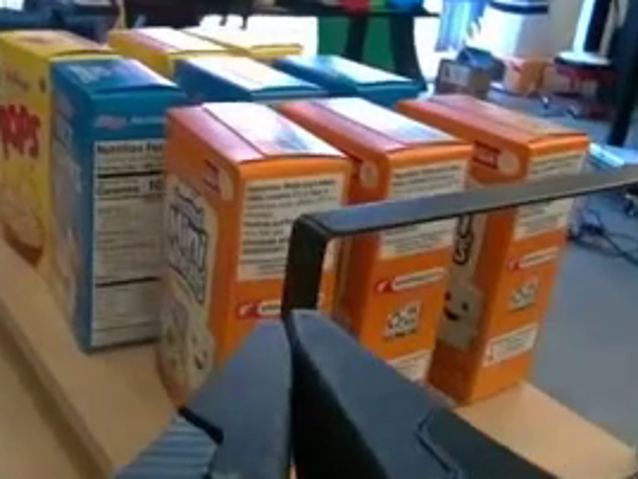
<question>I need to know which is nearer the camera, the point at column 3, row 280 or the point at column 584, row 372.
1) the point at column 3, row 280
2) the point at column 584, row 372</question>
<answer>1)</answer>
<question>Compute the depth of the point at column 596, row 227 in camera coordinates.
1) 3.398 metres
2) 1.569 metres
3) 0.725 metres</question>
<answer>1)</answer>
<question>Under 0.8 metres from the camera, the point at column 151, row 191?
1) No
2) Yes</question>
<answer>2)</answer>
